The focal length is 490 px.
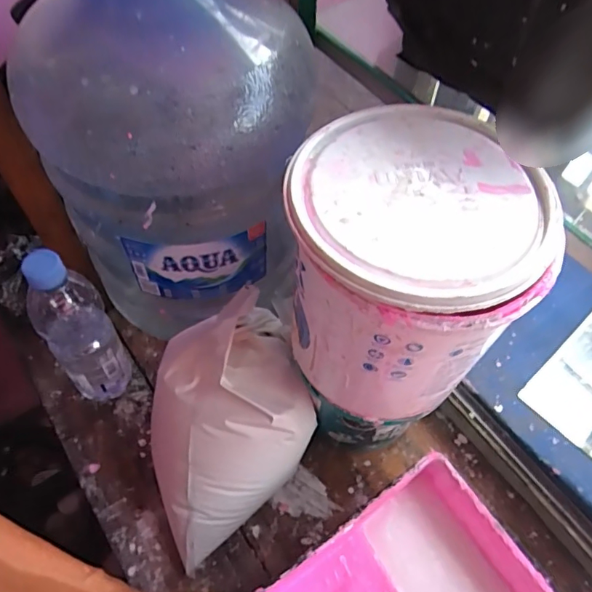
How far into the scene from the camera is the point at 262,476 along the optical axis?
1.650 ft

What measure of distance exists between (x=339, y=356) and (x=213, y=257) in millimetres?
178

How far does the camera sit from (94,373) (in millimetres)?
542

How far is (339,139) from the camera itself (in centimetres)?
35.9

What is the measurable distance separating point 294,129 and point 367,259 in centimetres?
16.3

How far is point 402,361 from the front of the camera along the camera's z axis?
34.0 centimetres

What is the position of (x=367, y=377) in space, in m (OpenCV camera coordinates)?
(0.055, 0.063, 0.378)

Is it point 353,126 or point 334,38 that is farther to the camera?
point 334,38

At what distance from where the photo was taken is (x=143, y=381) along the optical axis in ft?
2.056

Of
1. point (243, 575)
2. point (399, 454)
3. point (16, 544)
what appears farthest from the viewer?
point (399, 454)

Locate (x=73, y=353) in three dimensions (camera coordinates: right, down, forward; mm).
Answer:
(-229, 59, 506)

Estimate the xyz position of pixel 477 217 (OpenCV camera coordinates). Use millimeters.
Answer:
(118, -51, 319)

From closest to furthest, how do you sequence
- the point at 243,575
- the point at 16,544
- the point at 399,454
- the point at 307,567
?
the point at 16,544 → the point at 307,567 → the point at 243,575 → the point at 399,454

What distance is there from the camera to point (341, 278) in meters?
0.295

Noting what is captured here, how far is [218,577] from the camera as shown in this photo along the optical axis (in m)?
0.514

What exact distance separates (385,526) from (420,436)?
0.129m

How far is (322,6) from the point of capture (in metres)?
0.517

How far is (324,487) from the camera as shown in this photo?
0.570m

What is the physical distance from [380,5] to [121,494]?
0.616 meters

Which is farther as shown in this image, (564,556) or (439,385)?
(564,556)

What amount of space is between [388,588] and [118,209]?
17.34 inches

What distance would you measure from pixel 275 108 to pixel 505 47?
0.180 m

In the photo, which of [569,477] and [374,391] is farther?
[569,477]
